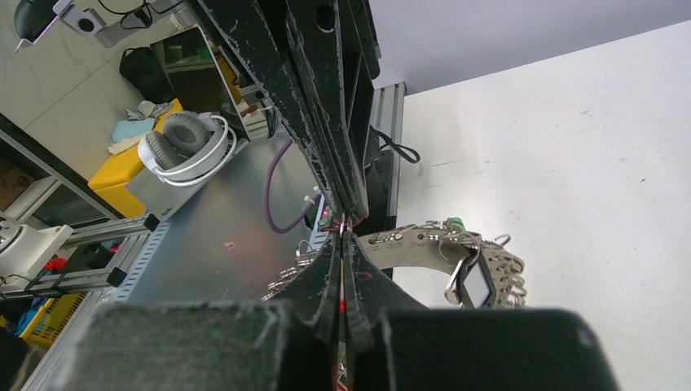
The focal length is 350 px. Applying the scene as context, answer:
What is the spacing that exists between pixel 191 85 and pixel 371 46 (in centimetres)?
76.2

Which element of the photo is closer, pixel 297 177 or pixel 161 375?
pixel 161 375

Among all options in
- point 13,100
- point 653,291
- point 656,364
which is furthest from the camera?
point 13,100

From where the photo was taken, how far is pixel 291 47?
13.1 centimetres

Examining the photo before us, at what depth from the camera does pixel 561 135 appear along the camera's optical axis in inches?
17.93

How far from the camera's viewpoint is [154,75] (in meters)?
2.651

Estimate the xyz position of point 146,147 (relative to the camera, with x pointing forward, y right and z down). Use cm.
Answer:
(73.4, -42.0, -10.8)

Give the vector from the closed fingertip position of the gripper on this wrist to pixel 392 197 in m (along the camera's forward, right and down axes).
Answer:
(0.345, 0.066, -0.019)

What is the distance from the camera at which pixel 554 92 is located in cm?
51.7

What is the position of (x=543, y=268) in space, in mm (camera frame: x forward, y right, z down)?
(349, 197, 70)

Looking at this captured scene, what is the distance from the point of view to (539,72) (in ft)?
1.840

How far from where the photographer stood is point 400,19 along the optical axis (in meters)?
0.640

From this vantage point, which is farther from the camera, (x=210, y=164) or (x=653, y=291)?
(x=210, y=164)

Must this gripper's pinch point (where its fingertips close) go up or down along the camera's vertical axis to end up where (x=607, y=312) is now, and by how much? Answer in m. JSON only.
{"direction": "down", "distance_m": 0.081}

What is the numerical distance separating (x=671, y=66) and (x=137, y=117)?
116.66 inches

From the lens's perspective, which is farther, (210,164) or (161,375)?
(210,164)

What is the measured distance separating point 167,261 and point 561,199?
0.602 metres

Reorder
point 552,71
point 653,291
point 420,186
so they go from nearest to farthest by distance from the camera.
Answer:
point 653,291
point 420,186
point 552,71

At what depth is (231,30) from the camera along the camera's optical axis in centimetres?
12.8

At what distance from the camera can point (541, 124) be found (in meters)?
0.484

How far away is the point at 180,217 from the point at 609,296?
67.9 centimetres

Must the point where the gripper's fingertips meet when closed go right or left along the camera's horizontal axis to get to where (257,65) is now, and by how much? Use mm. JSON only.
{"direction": "left", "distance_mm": 32}

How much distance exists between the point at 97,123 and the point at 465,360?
9.907 feet

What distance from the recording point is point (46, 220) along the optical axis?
2.430 metres

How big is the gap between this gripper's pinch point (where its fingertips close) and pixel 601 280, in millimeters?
297

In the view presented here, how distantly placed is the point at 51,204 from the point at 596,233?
310.9 centimetres

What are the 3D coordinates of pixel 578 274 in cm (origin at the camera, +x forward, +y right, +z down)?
(33.2, 22.1, 7.2)
